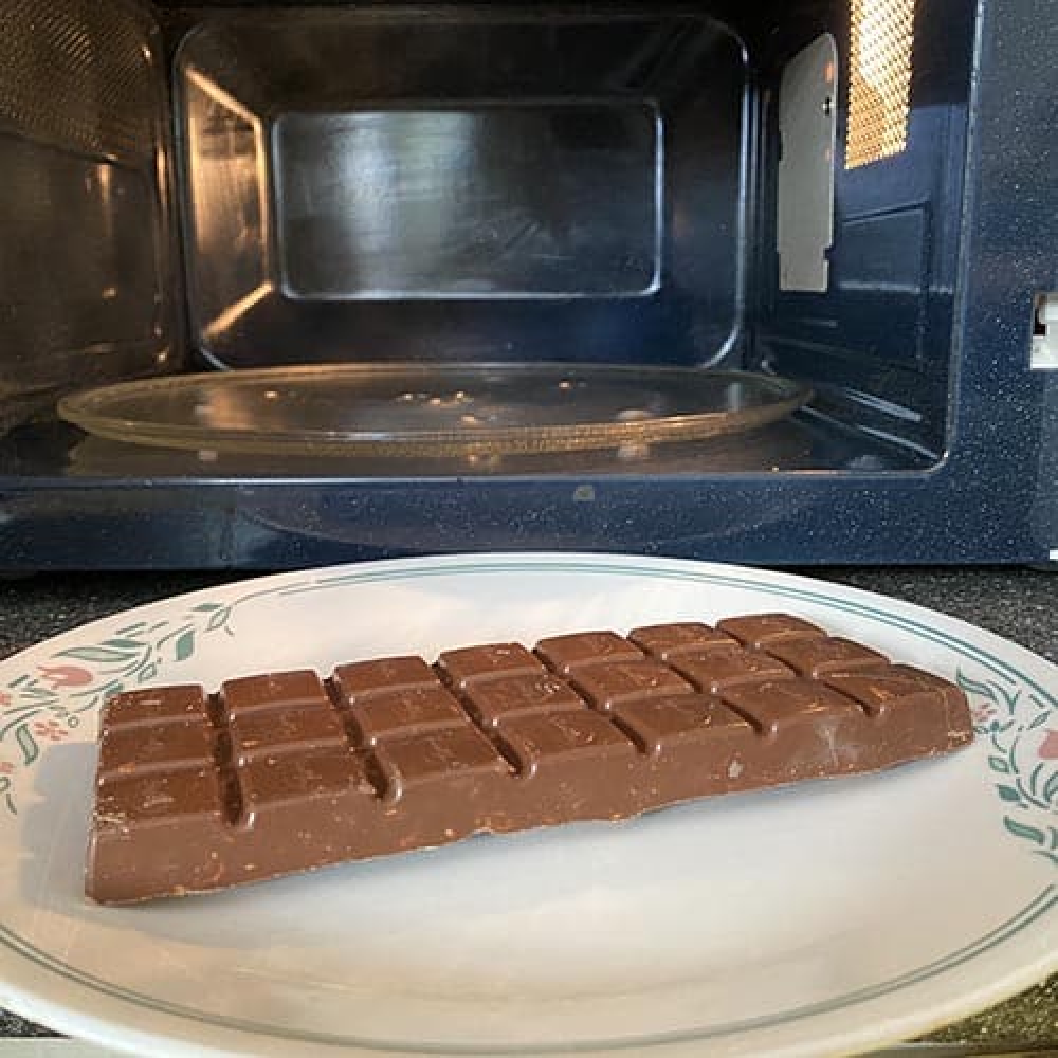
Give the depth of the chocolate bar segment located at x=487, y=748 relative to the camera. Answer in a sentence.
The chocolate bar segment located at x=487, y=748 sits 386 millimetres from the camera.
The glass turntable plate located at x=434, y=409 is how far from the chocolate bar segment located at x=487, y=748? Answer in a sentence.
The 3D distance between the chocolate bar segment located at x=487, y=748 and the glass turntable plate located at x=434, y=409 comes to 231 millimetres.
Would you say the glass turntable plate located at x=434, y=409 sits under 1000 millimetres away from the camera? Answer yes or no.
Yes
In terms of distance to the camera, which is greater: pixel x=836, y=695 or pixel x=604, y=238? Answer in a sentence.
Seen from the camera, of pixel x=836, y=695 and pixel x=604, y=238 the further one is pixel x=604, y=238.
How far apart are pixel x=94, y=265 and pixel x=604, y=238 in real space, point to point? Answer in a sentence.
In the real scene, pixel x=94, y=265 and pixel x=604, y=238 are separated by 202 millimetres, point to point.
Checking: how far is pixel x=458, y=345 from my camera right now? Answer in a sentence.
From the lens, pixel x=458, y=345 is about 715 millimetres away.
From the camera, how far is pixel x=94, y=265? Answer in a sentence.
Pixel x=94, y=265 has a depth from the camera of 647 millimetres.
